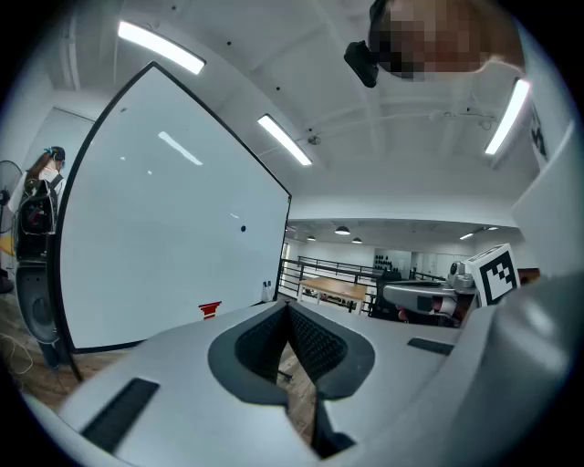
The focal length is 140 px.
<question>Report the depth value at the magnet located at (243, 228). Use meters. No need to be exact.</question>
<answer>0.65 m</answer>
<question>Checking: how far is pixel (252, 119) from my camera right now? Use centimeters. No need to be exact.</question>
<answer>207 cm</answer>
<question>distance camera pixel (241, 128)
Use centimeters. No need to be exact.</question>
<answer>226 cm</answer>
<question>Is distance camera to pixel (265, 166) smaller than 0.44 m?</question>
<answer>No</answer>
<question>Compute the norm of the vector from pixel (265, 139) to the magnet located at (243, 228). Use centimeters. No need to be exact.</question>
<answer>275 cm</answer>
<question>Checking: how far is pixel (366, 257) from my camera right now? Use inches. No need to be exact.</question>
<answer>289 in</answer>
